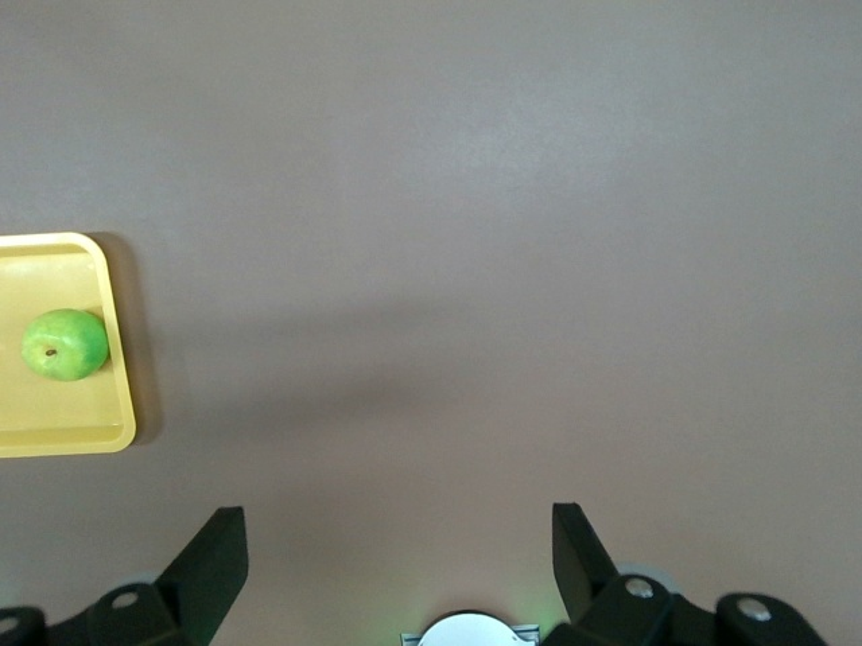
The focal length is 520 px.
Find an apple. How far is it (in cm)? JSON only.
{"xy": [62, 345], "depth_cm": 55.6}
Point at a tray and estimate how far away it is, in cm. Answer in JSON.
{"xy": [54, 411], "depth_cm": 63.9}
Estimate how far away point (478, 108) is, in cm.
56.2
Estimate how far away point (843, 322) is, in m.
0.597
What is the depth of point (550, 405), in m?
0.629
